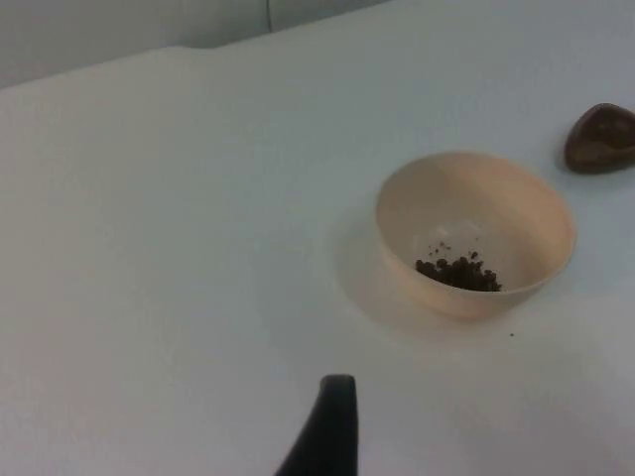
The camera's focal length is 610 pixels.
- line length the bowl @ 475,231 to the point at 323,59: 0.307m
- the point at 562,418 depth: 0.422m
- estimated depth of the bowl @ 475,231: 0.525m
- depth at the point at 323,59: 0.712m
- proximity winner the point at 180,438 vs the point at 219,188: the point at 180,438
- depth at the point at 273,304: 0.482m
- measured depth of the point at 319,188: 0.571m
